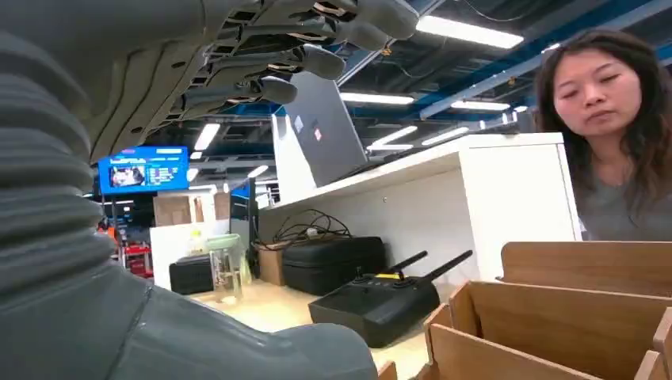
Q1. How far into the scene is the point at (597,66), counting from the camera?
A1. 62 centimetres

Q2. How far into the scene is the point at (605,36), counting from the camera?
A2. 61 centimetres

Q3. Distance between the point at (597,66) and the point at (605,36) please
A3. 5 centimetres

